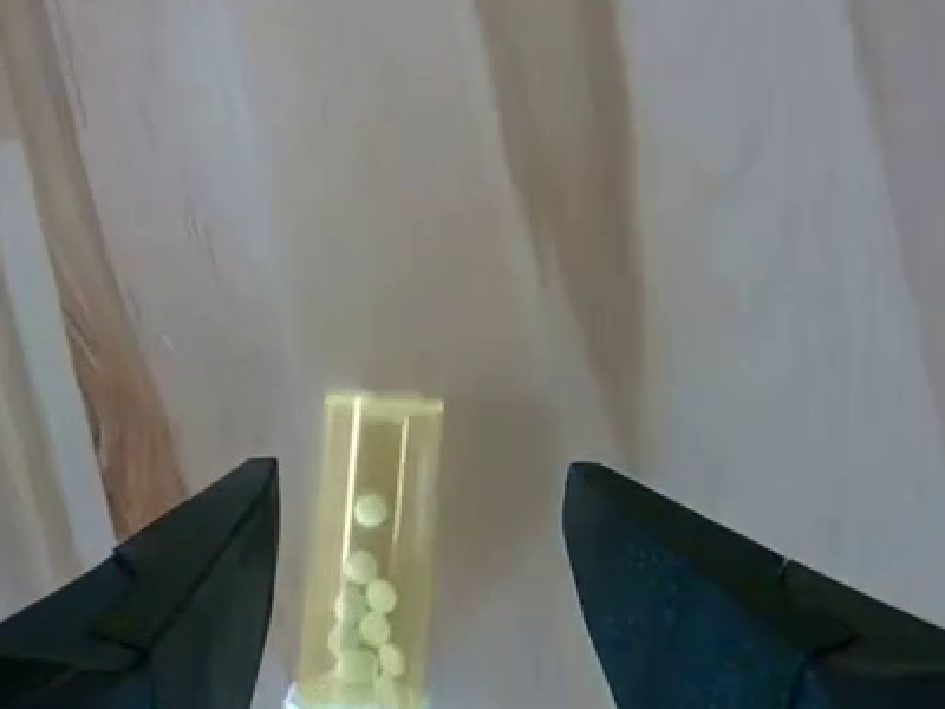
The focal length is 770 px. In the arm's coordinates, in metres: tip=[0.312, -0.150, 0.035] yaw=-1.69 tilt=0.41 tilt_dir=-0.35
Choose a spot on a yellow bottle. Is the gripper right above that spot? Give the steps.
Yellow bottle: at (379, 573)
Spot straight below the gripper: (401, 474)
Gap right in the image: about -0.005 m
Gap up in the image: about -0.018 m
Image right, in the arm's axes = (cos(yaw), sin(yaw)) = (cos(-1.69), sin(-1.69)) = (-0.119, -0.993)
Image up, in the arm's axes = (-sin(yaw), cos(yaw)) = (0.993, -0.119)
Move = gap right * image right + gap up * image up = -0.005 * (-0.119, -0.993) + (-0.018) * (0.993, -0.119) = (-0.017, 0.007) m
New position = tip + move = (0.312, -0.150) + (-0.017, 0.007) = (0.295, -0.143) m
Distance to move = sqrt((-0.017)^2 + 0.007^2) = 0.018 m
Lined up (within 0.02 m)? 0.018 < 0.02, so yes
